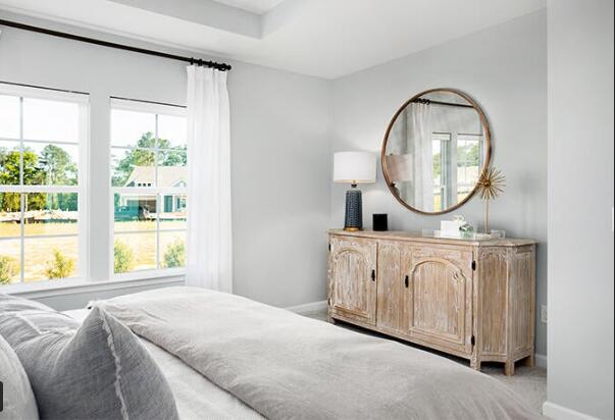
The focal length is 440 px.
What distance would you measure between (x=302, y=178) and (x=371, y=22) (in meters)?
1.73

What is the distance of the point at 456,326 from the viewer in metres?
2.88

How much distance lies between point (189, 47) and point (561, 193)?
321 cm

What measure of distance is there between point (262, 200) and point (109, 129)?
1.45 meters

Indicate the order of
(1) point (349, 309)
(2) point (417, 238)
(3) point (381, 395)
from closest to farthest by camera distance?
(3) point (381, 395) < (2) point (417, 238) < (1) point (349, 309)

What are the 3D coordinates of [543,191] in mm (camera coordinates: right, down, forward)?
(1550, -124, 2920)

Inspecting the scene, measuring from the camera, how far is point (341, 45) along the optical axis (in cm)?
358

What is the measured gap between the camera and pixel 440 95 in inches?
138

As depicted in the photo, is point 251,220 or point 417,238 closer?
point 417,238

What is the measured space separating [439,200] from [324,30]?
61.4 inches

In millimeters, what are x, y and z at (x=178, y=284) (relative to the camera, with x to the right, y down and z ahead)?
(-1057, 617, 3650)

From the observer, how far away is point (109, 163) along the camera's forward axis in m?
3.30

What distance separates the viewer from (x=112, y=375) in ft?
2.64

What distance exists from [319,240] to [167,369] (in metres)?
3.23

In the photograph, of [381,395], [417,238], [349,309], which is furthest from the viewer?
[349,309]

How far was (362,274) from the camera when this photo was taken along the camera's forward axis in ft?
11.9

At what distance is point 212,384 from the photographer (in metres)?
1.30

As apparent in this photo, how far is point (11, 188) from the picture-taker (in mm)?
2973

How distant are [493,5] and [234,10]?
1.80 meters

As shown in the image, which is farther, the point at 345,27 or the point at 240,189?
the point at 240,189

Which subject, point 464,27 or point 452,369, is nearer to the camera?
point 452,369

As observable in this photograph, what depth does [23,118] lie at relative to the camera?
3.01 meters

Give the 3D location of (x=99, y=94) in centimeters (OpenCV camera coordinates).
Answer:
(-152, -84, 323)
